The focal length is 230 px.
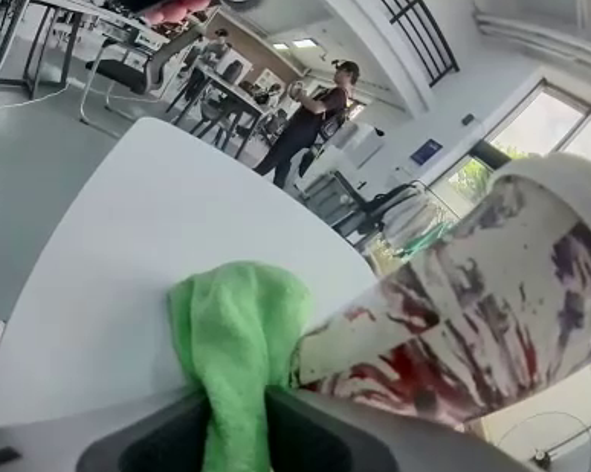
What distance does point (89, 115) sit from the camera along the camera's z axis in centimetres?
148.9

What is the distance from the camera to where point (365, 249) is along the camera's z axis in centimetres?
396.4

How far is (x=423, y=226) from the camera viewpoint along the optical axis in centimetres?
284.0

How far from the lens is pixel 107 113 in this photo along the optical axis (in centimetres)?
169.9

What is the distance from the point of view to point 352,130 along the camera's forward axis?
427.7 centimetres

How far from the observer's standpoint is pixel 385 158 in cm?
394.4

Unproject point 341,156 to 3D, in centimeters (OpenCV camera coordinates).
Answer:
(82.2, -139.0, 411.0)

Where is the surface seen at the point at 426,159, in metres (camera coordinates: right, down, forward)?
(1.991, -1.166, 3.390)

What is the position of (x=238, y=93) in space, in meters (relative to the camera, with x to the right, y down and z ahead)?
(-0.414, -1.194, 1.766)

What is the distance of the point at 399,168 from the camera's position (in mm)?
3662

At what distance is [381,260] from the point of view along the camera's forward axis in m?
3.656

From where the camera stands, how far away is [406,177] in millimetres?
3501
